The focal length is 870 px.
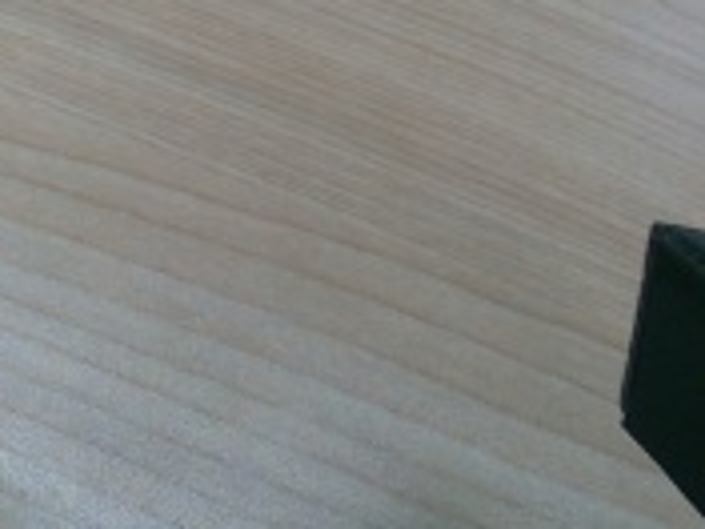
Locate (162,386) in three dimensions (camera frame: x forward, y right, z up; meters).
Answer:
(0.131, -0.029, -0.019)

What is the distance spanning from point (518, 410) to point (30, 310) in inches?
3.09

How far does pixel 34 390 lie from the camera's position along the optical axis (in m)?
0.13

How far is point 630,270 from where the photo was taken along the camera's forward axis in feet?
0.54

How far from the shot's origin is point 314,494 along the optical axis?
129mm

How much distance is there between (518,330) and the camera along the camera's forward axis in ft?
0.50

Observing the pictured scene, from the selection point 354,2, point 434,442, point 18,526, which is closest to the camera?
point 18,526

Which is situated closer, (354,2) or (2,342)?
(2,342)

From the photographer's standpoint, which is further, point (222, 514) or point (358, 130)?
point (358, 130)

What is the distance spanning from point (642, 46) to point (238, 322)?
0.11 metres

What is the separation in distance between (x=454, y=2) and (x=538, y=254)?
64mm

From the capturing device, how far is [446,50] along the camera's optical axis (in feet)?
0.60

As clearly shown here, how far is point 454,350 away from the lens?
0.15 meters

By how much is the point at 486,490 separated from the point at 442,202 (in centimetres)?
5.2

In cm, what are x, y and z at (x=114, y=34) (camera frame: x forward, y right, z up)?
(16.6, -4.7, 4.6)

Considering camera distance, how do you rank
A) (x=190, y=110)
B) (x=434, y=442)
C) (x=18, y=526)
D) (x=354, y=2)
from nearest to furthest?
(x=18, y=526) → (x=434, y=442) → (x=190, y=110) → (x=354, y=2)

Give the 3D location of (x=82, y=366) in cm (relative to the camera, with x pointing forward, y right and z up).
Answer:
(13.0, -4.1, -1.6)

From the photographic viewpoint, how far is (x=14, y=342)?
129mm

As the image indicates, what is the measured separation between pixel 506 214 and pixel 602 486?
0.162 ft

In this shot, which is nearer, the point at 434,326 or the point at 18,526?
the point at 18,526

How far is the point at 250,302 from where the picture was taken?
142mm

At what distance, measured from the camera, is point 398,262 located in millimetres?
153

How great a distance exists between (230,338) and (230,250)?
1.6 cm
